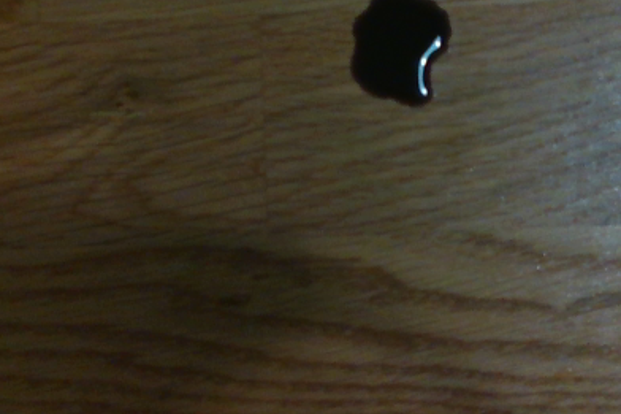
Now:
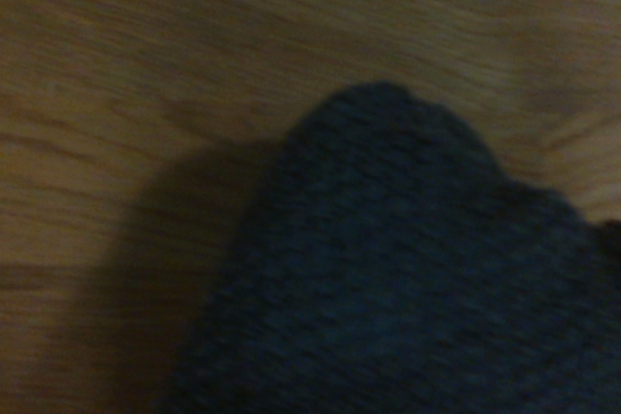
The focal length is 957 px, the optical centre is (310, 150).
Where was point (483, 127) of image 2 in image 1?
out of view
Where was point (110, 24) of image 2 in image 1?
out of view
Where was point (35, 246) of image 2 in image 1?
out of view
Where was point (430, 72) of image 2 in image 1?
out of view
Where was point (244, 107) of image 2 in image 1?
out of view
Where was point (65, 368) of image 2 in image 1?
out of view
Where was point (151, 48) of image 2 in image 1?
out of view
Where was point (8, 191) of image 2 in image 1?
out of view
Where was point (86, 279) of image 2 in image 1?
out of view
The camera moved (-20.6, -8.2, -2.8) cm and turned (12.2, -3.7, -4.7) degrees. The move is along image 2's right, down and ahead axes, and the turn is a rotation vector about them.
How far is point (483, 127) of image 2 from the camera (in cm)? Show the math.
In image 1: out of view, so can't triangulate
Estimated depth ≈ 29.3 cm
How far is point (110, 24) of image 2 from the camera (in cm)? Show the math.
In image 1: out of view, so can't triangulate
Estimated depth ≈ 30.7 cm
